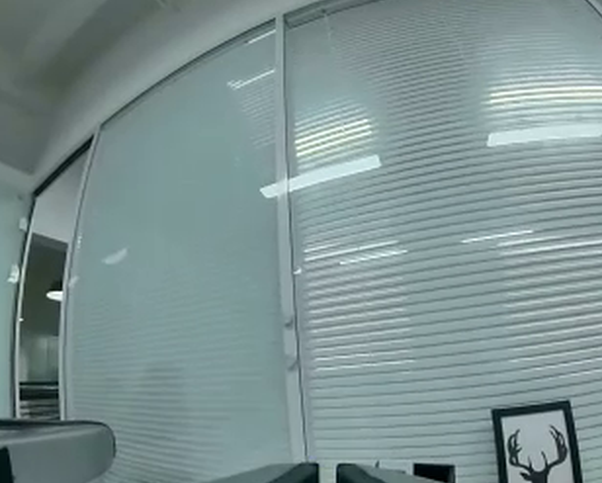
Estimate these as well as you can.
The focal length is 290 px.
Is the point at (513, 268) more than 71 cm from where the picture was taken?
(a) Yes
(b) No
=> b
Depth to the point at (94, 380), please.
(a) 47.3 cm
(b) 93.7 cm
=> b
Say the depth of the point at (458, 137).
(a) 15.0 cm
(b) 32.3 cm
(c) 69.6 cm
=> c
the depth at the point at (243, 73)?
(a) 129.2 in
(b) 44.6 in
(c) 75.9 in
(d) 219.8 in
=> b
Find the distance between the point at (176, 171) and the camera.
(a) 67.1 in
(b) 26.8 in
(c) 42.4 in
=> c
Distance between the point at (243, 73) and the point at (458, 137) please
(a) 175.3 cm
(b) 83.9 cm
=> b
